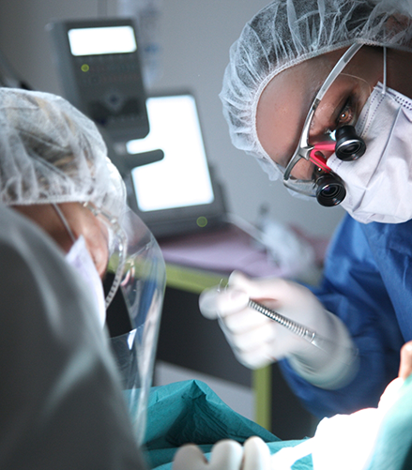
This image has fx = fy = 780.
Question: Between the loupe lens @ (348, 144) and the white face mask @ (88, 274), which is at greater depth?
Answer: the loupe lens

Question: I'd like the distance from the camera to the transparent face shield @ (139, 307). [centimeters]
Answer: about 90.3 cm

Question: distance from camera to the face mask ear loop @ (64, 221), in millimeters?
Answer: about 766 mm

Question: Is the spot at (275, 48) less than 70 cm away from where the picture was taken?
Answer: no

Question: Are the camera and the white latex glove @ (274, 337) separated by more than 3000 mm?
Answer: no

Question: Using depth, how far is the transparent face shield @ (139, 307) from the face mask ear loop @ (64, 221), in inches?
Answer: about 7.0 in

